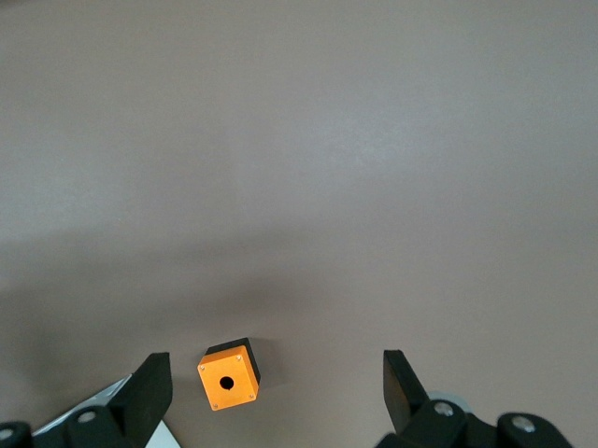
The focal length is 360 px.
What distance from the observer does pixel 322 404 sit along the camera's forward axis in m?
0.620

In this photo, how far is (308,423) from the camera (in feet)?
2.051

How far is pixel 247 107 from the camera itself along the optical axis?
0.561 m

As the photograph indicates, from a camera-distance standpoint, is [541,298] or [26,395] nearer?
[541,298]

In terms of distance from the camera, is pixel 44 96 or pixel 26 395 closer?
pixel 44 96

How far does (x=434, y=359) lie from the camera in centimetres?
60.5

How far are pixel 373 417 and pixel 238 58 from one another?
0.633 meters

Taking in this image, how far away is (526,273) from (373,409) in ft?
1.125

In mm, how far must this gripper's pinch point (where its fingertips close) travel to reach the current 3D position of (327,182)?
432

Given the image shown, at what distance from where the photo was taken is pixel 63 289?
60.4 centimetres

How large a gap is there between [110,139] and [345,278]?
0.437 meters

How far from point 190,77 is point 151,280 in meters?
0.332

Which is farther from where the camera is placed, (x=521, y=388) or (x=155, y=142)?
(x=521, y=388)

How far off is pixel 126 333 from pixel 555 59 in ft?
2.666

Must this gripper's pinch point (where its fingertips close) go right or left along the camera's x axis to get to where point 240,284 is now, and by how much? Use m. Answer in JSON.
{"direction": "left", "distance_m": 0.089}

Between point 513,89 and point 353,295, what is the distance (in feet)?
1.330

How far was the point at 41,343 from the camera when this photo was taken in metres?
0.616

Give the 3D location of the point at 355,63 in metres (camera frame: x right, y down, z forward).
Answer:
(0.083, -0.248, 0.549)

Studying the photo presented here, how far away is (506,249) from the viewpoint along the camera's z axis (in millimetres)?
580

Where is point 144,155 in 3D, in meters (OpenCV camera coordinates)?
(-0.250, -0.112, 0.574)

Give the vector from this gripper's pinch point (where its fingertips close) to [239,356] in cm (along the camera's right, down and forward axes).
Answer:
(-8.3, 14.0, 38.6)

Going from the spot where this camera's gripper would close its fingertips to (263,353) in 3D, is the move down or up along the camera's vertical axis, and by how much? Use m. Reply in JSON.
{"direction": "down", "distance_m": 0.157}

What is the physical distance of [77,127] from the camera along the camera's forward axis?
0.570 meters

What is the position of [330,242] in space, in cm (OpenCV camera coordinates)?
(4.7, 2.7, 58.5)

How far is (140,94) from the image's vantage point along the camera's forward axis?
1.843 ft
